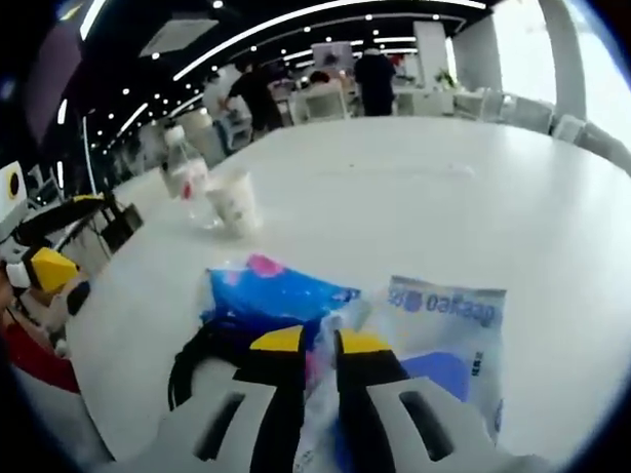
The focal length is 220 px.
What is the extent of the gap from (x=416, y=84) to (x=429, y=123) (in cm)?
516.8

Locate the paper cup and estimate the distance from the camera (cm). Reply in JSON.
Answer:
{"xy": [235, 203], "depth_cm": 26.5}

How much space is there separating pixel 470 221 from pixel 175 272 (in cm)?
39.9

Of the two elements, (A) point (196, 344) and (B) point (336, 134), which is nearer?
(A) point (196, 344)

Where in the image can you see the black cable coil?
[196, 353]

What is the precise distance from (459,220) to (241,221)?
0.922 ft

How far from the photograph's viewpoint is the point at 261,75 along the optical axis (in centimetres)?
212.1

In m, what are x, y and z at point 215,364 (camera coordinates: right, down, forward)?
(-0.086, 0.111, 0.150)

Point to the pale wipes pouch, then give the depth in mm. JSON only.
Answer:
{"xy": [442, 330], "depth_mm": 124}

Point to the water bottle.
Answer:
[186, 179]

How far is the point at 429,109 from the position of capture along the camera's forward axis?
2.192 m

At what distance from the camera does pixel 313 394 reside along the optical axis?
10.9 cm

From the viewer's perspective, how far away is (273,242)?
269 millimetres

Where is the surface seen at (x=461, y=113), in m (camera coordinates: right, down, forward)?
(1.963, -1.659, 2.097)

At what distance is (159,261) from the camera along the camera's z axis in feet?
0.978

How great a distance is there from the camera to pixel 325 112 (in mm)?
2099

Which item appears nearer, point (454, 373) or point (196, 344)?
point (454, 373)

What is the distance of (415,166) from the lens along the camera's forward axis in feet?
1.174

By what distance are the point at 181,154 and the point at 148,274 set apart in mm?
199

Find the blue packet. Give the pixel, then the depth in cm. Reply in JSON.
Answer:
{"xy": [263, 294], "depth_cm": 16.7}

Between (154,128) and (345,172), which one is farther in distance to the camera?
(154,128)

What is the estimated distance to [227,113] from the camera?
2.730 metres
